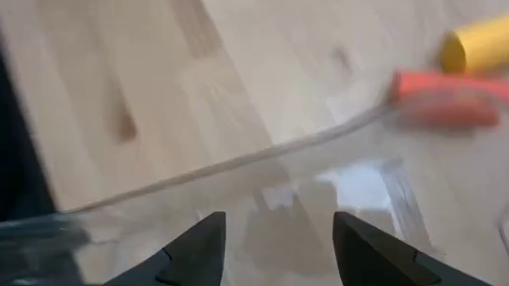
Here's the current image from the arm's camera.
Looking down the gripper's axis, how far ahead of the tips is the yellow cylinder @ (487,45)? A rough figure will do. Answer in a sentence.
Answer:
Measured along the approach axis, the fingertips are short of the yellow cylinder @ (487,45) by 0.10 metres.
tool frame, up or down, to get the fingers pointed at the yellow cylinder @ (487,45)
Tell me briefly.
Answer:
It's up.
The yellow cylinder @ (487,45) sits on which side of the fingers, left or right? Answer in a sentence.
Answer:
Horizontally, the yellow cylinder @ (487,45) is offset from the gripper to the right.
